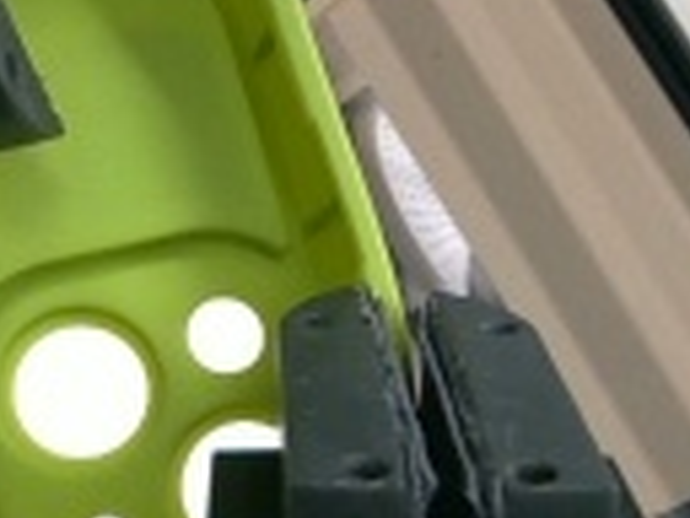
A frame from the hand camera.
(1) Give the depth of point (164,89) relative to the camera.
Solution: The camera is 102 mm from point (164,89).
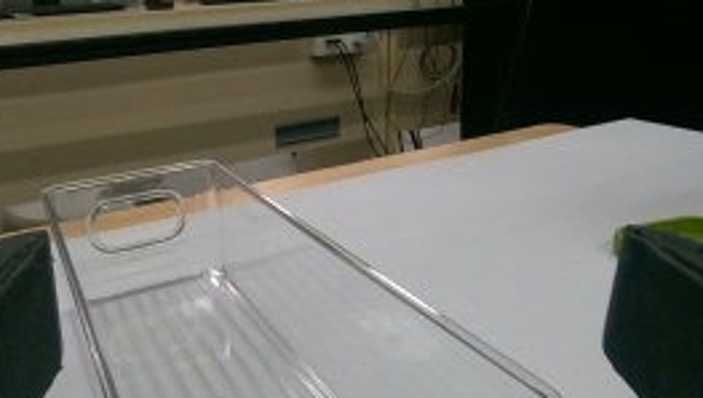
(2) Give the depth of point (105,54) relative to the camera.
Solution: The camera is 1049 mm from point (105,54).
